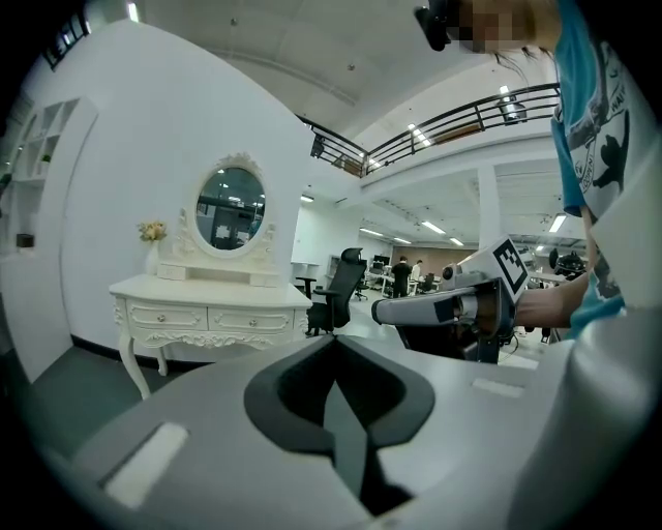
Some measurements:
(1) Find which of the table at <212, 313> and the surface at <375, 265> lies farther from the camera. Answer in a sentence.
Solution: Between the table at <212, 313> and the surface at <375, 265>, the more distant from the lens is the surface at <375, 265>.
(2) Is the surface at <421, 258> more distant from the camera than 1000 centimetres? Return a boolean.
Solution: false
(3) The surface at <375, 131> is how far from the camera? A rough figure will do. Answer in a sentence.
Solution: The camera is separated from the surface at <375, 131> by 365 centimetres.
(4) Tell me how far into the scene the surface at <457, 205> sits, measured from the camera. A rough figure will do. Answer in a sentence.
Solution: The surface at <457, 205> lies at roughly 282 centimetres from the camera.
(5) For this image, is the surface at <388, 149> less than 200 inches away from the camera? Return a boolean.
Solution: true
